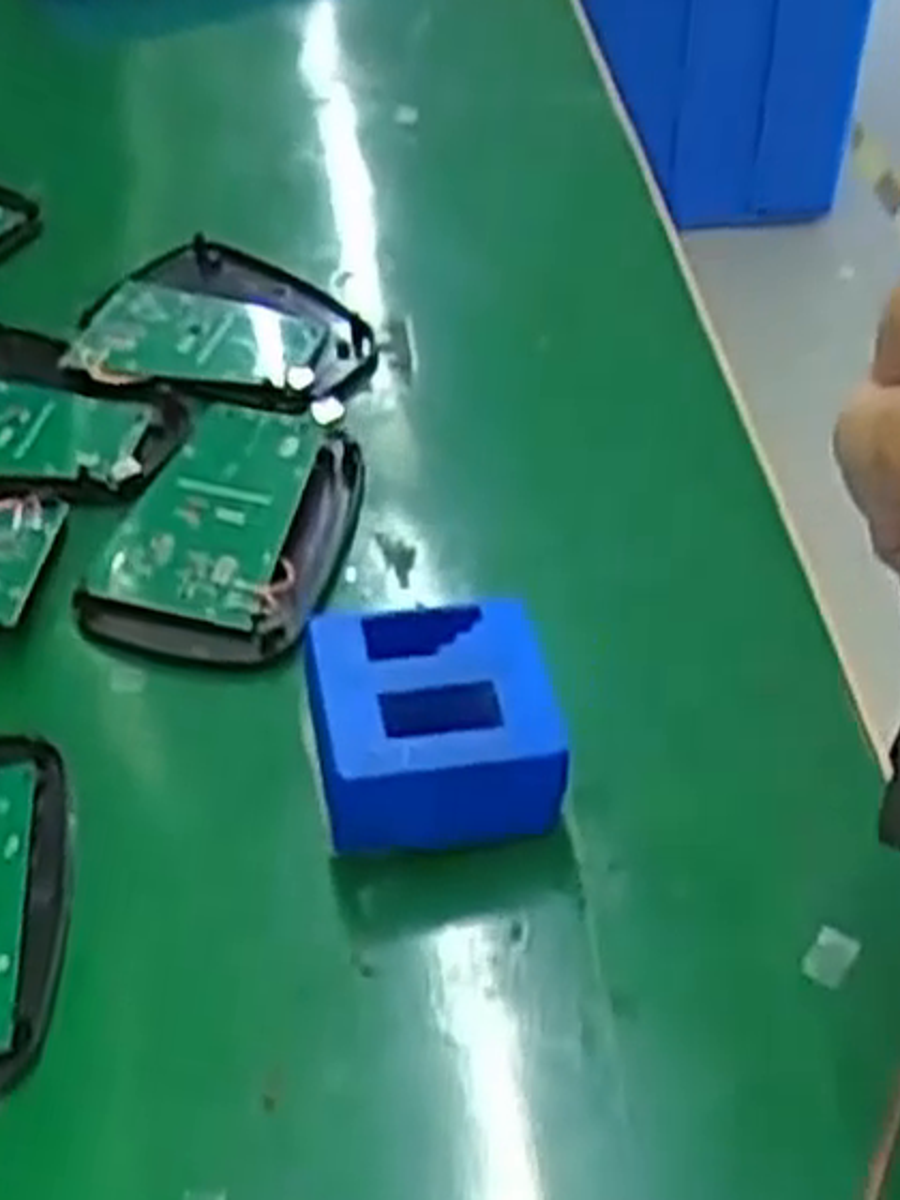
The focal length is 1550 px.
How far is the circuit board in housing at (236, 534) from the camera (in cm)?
43.0
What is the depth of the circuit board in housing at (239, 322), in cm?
49.8
